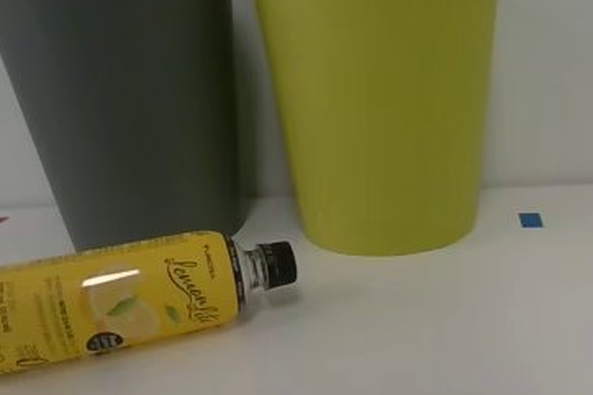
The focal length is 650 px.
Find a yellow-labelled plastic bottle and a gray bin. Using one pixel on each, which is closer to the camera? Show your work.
Yellow-labelled plastic bottle: at (58, 308), depth ≈ 37.3 cm
Gray bin: at (126, 102), depth ≈ 48.4 cm
Depths: 37.3 < 48.4
Answer: yellow-labelled plastic bottle
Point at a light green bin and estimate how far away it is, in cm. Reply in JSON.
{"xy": [380, 87], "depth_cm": 46.6}
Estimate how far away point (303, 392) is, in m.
0.36
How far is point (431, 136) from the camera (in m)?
0.49
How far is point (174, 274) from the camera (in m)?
0.40
